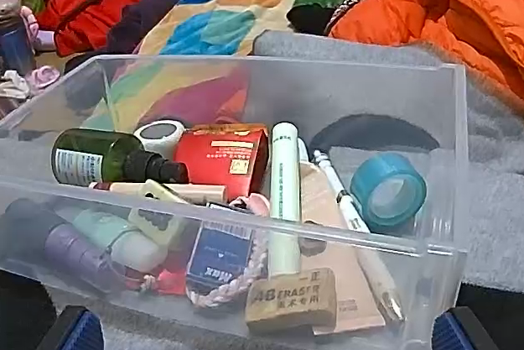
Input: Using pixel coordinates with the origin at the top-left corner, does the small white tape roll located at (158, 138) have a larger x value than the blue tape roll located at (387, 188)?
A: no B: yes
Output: A
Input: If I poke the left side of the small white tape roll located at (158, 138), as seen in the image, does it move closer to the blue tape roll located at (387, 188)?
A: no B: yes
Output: B
